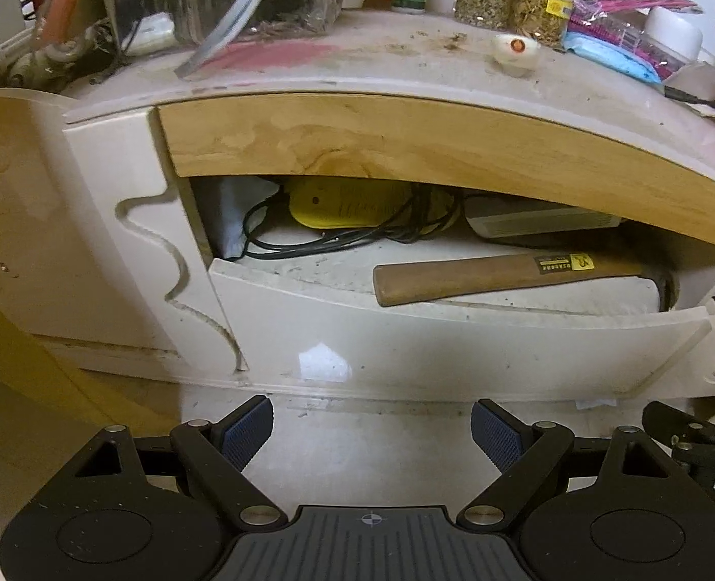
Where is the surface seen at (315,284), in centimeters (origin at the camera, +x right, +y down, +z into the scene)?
(-3.1, -0.4, 27.8)

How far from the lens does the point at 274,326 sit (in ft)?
0.976

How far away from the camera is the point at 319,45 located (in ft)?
0.647

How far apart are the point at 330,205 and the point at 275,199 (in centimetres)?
4.3

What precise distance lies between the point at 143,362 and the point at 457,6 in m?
0.528

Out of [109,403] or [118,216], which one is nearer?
[118,216]

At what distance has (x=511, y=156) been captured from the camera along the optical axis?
17.1cm

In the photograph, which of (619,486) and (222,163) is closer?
(619,486)

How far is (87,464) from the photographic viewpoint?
0.068 metres

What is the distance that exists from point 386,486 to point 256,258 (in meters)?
0.266

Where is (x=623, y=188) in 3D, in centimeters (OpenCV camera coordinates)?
(14.8, -6.0, 17.0)

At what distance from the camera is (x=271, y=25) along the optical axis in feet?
0.699

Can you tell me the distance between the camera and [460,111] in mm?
156

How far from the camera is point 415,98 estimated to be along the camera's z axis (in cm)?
15.5

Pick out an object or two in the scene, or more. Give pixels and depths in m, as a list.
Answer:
- white vented box (535,220): 0.296 m
- wooden-handled hammer (505,276): 0.275 m
- cream drawer (423,350): 0.309 m

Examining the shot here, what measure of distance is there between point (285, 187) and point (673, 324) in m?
0.361

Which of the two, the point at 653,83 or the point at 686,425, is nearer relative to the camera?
the point at 686,425

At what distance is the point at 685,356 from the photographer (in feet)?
0.898
